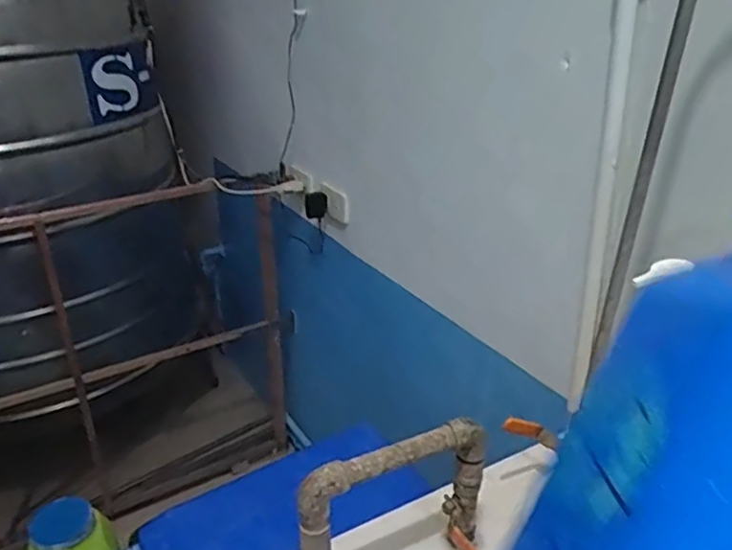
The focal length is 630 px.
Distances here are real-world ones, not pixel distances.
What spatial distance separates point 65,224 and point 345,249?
609mm

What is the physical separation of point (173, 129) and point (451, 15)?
3.263ft

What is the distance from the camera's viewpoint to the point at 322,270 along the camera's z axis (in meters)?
1.58

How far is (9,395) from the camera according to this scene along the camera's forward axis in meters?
1.40

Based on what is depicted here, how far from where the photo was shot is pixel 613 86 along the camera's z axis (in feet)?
2.26

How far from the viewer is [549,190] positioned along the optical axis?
1.07 m

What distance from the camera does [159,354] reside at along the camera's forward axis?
5.260ft

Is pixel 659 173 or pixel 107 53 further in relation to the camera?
pixel 107 53

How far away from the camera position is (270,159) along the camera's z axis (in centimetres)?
235.5

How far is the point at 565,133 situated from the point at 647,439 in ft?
2.75

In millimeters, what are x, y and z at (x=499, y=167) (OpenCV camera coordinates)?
(225, -182, 1068)

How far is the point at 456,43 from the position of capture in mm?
1019

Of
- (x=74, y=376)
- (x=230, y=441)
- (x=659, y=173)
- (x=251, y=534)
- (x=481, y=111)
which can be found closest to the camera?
(x=659, y=173)

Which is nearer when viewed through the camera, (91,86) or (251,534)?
(251,534)

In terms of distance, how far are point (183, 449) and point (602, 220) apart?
1.61m

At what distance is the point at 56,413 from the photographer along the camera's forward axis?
1.54m

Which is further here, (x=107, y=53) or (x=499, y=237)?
(x=107, y=53)

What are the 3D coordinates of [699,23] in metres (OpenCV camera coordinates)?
(0.309, -0.233, 0.584)

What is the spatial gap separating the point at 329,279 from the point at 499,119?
724mm

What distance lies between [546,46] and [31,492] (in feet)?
5.48

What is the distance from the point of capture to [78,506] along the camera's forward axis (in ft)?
4.14

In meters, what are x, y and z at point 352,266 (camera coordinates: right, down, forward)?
(-0.032, -0.020, 1.527)

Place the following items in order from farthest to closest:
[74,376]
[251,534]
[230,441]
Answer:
[230,441]
[74,376]
[251,534]
